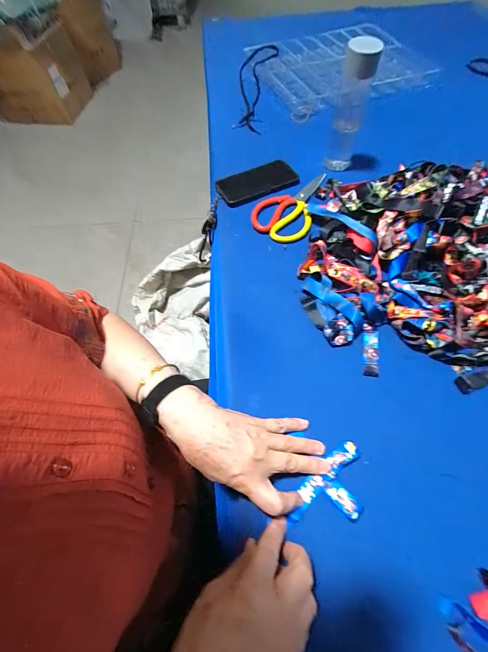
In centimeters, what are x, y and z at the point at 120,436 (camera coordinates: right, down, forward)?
(-11.3, 10.2, 27.4)

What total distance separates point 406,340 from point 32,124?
2.662 meters

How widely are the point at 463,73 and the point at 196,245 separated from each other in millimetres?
929

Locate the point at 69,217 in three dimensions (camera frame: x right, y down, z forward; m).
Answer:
(-1.080, -0.668, 1.835)

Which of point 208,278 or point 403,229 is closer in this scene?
point 403,229

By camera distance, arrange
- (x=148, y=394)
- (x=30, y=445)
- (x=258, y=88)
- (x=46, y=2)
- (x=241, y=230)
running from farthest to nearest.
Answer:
(x=46, y=2), (x=258, y=88), (x=241, y=230), (x=148, y=394), (x=30, y=445)

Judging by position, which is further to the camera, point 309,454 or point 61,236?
point 61,236

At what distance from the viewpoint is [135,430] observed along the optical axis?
0.959 ft

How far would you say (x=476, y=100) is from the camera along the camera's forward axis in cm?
85.0

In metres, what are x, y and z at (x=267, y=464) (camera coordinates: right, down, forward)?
(0.026, 0.152, 0.327)

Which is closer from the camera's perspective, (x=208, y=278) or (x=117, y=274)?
(x=208, y=278)

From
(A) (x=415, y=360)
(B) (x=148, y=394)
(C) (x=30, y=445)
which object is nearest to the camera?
(C) (x=30, y=445)

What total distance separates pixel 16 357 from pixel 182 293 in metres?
0.885

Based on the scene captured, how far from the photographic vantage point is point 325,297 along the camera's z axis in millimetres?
461

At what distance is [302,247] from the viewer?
1.740ft

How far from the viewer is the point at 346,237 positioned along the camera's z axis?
51.5 centimetres

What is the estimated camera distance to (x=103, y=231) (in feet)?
5.837

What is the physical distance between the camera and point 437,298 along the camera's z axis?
0.470 m

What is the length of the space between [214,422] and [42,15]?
2.350 meters

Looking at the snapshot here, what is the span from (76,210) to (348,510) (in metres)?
2.129

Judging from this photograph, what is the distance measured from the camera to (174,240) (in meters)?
1.663

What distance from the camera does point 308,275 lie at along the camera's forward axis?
489 millimetres

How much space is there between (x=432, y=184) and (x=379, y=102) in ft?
1.745
